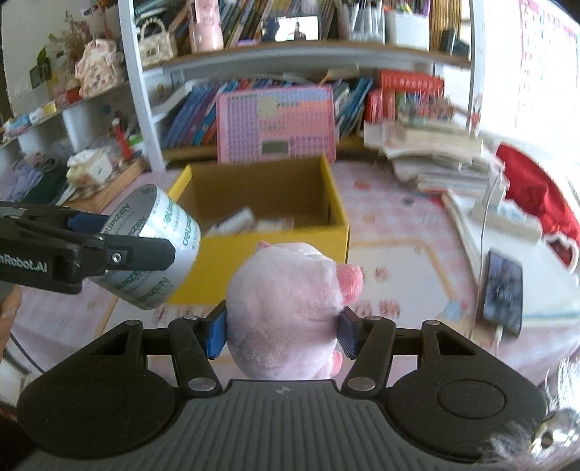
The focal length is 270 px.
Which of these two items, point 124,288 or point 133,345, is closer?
point 133,345

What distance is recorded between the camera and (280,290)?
0.115 metres

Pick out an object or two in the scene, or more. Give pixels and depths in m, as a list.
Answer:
- table (403, 258): 0.397 m
- yellow box (220, 261): 0.299 m
- pink plush pig (286, 308): 0.113 m
- phone (504, 294): 0.288 m
- pink panel (275, 123): 0.678 m

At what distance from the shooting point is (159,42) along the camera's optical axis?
537 mm

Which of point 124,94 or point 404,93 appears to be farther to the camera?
point 124,94

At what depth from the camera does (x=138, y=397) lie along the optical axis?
0.047 m

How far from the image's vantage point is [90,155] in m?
0.629

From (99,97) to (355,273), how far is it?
1287mm

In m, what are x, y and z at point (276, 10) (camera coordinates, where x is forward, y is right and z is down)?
(0.533, -0.010, -0.621)

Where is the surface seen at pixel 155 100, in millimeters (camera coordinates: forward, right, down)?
(735, -408, -461)

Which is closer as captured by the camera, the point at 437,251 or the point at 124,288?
the point at 124,288

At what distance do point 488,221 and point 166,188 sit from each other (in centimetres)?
75.9

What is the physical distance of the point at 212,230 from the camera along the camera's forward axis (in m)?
0.435

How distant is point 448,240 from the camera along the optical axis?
1.386ft

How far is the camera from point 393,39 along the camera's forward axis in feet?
1.612

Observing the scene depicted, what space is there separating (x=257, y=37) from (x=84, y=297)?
73.7cm

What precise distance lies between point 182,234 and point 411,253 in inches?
14.51

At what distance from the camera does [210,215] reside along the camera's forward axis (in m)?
0.512
